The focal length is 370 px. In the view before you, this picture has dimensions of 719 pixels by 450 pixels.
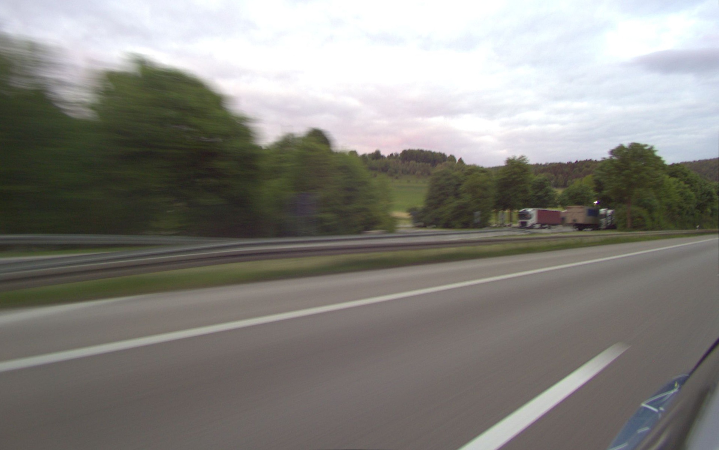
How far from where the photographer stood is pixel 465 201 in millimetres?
68121

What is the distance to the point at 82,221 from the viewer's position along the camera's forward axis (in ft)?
63.7

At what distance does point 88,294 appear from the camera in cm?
702

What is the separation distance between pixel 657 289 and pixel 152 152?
80.9ft

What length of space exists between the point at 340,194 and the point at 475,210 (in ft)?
125

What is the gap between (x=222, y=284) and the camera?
8.39 metres

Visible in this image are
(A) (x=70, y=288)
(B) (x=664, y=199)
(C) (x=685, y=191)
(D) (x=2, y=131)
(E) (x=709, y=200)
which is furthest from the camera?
(E) (x=709, y=200)

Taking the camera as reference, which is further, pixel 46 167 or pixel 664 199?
pixel 664 199

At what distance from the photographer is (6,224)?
17.5 m

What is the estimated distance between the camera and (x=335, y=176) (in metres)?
38.8

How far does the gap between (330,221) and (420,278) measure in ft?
82.2

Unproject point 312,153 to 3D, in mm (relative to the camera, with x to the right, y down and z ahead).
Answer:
(-3829, -5890, 34077)

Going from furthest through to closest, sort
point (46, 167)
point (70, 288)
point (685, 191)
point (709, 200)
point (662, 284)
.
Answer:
point (709, 200) → point (685, 191) → point (46, 167) → point (662, 284) → point (70, 288)

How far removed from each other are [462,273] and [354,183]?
31.4m

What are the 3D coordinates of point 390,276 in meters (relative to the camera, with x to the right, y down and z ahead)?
(0.98, 1.44, 10.08)

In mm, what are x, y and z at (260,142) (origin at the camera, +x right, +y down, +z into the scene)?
(-7313, -5855, 28910)

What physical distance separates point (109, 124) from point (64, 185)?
4.77 meters

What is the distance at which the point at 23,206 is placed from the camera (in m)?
17.9

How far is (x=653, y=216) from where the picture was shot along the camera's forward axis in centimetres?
5154

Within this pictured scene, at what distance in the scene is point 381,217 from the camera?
4242 cm

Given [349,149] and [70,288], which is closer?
[70,288]

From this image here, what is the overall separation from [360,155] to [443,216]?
29466mm

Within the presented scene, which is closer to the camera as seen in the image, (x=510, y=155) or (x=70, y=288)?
(x=70, y=288)
